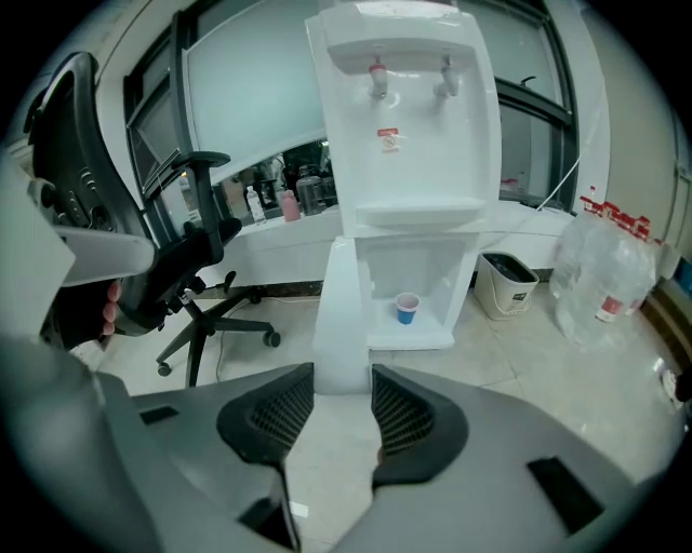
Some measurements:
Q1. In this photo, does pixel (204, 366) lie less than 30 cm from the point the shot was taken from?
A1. nope

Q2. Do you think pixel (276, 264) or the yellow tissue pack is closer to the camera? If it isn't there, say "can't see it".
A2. can't see it

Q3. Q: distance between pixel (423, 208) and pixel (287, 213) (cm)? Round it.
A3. 63

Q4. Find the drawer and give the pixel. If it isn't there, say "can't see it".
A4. can't see it

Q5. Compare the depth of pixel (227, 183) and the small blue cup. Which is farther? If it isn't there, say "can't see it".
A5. pixel (227, 183)

